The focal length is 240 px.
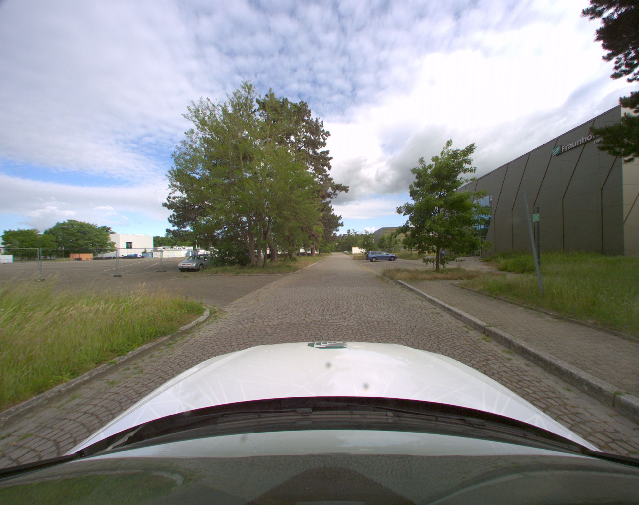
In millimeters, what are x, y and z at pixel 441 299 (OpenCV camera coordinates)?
(3460, 1399, 7030)

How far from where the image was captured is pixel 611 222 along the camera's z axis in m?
15.6

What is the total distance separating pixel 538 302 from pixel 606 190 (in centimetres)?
1784

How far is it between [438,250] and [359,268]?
28.9ft

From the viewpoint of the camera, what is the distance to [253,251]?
19374mm

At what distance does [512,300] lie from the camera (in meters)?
6.20

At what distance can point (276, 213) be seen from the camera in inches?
583

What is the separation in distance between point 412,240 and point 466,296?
6.93 m

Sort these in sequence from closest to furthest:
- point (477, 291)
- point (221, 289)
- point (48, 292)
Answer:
point (48, 292) < point (477, 291) < point (221, 289)

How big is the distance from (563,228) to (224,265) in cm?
2721

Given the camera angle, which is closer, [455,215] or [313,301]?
[313,301]

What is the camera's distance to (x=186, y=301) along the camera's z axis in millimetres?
6438

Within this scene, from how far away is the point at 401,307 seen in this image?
21.7 ft

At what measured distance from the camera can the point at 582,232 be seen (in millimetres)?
17442

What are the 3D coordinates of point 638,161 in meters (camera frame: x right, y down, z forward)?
(8.96, -2.51, 6.81)

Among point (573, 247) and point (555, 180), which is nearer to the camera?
point (573, 247)

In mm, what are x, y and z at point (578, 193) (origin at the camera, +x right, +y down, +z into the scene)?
(18846, -4169, 17696)

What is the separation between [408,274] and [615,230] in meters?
15.3

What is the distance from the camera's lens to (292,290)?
9.64 m

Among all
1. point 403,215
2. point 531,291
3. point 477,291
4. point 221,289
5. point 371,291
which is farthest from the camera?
point 403,215

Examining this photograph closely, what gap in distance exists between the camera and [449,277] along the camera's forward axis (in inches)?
443

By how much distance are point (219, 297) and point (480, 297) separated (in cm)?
860

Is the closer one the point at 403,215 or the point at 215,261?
the point at 403,215
